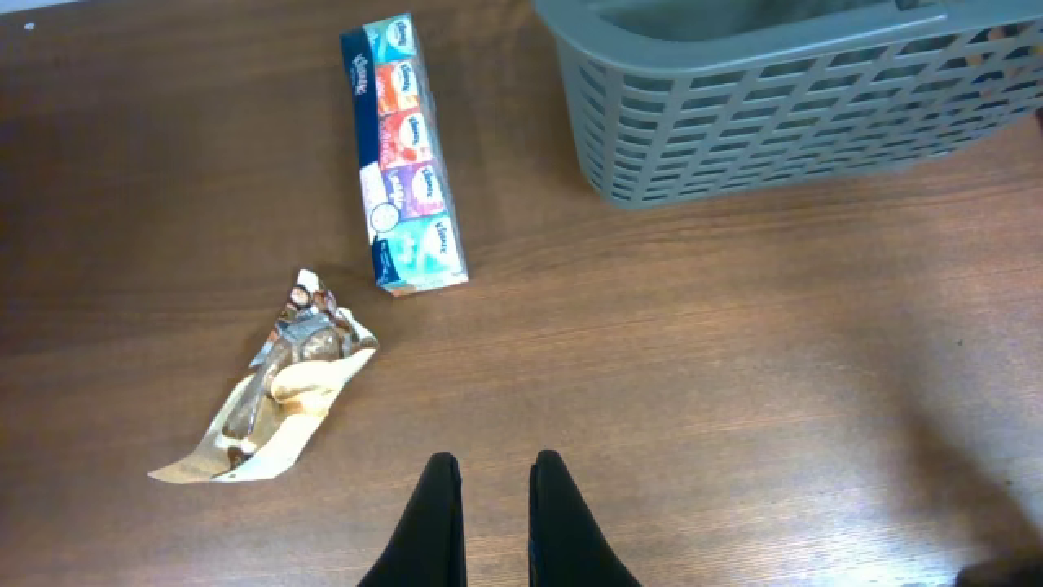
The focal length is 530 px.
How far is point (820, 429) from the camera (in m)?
0.449
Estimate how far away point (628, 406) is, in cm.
46.4
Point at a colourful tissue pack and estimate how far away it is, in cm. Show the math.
Location: (408, 196)
Endpoints: (358, 164), (438, 148)
Apparent span = √((438 - 358)² + (164 - 148)²) = 82 px
True span ≈ 7.3 cm
Distance from the camera = focal length × true span / apparent span = 530 × 7.3 / 82 = 47.2 cm
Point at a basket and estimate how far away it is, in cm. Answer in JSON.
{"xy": [737, 97], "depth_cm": 28.1}
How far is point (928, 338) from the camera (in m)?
0.461
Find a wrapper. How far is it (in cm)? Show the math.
Location: (316, 349)
Endpoints: (212, 480), (342, 306)
Apparent span = √((342 - 212)² + (480 - 306)²) = 217 px
True span ≈ 17.6 cm
Distance from the camera = focal length × true span / apparent span = 530 × 17.6 / 217 = 43.0 cm
